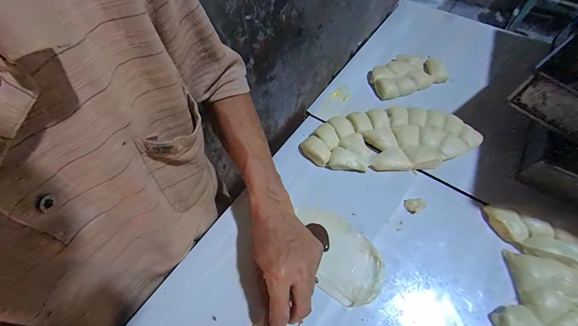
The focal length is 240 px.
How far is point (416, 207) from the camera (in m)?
0.35
